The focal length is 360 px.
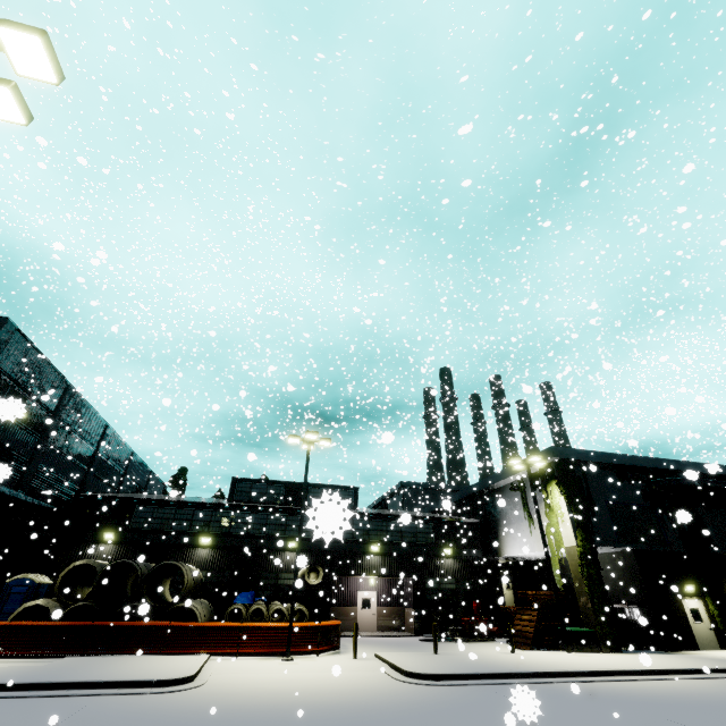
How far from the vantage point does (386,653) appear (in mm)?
16797

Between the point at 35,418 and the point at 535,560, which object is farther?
the point at 535,560

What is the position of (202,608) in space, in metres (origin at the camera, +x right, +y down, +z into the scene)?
(-8.19, 12.54, 18.53)

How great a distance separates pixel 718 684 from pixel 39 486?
37891 mm

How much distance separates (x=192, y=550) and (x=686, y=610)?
3079cm

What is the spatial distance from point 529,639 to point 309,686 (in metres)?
15.6

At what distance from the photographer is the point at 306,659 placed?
15922 mm

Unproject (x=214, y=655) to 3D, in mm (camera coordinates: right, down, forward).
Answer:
(-6334, 12498, 15531)

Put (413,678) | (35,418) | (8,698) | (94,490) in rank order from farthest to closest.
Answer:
(94,490) → (35,418) → (413,678) → (8,698)

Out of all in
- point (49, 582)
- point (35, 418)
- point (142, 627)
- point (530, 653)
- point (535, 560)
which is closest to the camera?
point (142, 627)

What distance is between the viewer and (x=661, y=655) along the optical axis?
18344mm

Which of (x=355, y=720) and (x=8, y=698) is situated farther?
(x=8, y=698)

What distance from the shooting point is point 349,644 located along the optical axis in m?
20.5

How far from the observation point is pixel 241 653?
51.7 feet

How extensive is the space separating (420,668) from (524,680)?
3.78 m

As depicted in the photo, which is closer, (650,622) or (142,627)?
(142,627)

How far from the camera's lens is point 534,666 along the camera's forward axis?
14719 mm

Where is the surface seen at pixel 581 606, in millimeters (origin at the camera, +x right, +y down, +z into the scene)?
(12163, 13553, 20219)

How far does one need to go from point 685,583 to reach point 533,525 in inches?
338

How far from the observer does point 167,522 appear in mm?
25328

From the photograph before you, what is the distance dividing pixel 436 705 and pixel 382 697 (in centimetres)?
167

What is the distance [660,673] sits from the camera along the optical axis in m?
14.6

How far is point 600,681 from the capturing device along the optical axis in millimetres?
13633
